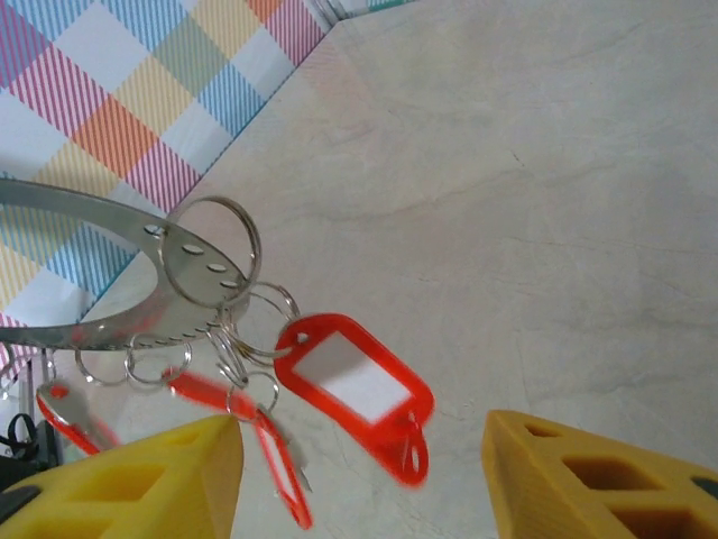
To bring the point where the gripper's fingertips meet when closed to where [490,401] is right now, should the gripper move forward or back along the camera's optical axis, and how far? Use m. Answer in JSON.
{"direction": "forward", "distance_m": 0.141}

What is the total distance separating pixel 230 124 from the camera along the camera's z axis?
2.495ft

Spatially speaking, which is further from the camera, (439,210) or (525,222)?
(439,210)

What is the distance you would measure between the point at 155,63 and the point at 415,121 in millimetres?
466

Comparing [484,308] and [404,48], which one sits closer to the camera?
[484,308]

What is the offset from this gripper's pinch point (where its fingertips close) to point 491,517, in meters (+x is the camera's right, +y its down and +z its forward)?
(0.062, 0.079, 0.109)

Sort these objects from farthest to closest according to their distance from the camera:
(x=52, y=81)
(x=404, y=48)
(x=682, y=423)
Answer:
(x=52, y=81) > (x=404, y=48) > (x=682, y=423)

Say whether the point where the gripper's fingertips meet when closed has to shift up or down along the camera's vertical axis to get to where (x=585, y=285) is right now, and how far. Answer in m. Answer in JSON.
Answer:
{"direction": "up", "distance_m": 0.027}

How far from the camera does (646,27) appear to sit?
324 mm

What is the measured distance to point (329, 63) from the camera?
0.66 meters

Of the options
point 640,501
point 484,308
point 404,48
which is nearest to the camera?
point 640,501

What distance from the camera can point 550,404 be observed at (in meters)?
0.21

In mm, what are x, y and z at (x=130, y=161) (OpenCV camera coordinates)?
(-349, -172, 684)

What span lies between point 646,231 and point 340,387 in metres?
0.21

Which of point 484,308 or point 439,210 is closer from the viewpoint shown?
point 484,308

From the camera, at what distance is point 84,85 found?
0.62 metres

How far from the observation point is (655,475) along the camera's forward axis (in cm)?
6.4

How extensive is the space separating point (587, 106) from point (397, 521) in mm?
299

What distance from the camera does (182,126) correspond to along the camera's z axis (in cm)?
71.6

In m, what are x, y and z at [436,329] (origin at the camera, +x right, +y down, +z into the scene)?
(0.053, 0.037, 0.279)

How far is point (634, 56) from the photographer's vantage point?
31.3 centimetres

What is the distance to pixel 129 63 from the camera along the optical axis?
2.126 ft

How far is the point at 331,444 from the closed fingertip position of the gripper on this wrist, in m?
0.20

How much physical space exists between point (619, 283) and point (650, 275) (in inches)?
0.55

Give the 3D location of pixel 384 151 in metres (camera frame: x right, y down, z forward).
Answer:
(0.030, -0.118, 0.434)

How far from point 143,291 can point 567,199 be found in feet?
1.71

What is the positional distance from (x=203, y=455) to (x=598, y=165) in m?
0.29
